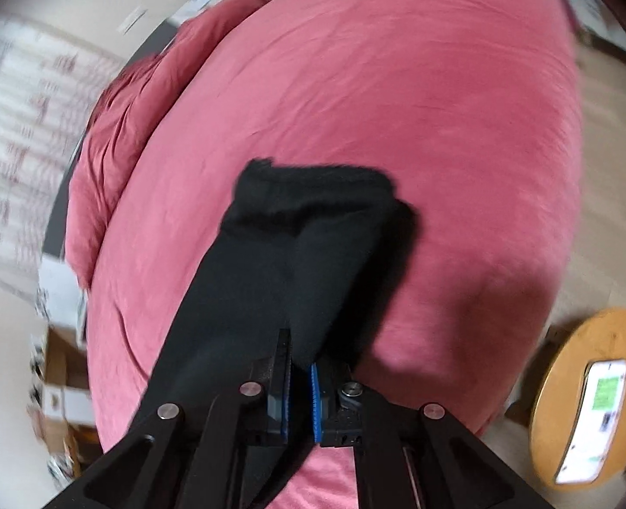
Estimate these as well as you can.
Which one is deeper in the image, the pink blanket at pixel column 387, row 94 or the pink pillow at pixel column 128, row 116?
The pink pillow.
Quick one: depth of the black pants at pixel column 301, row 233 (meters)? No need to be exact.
0.15 m.
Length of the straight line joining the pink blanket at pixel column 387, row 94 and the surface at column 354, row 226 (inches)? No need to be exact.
5 in.
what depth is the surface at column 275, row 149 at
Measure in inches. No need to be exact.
9 in.
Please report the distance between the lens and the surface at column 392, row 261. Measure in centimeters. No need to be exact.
12 cm.
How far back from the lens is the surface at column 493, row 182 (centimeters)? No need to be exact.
11 cm.
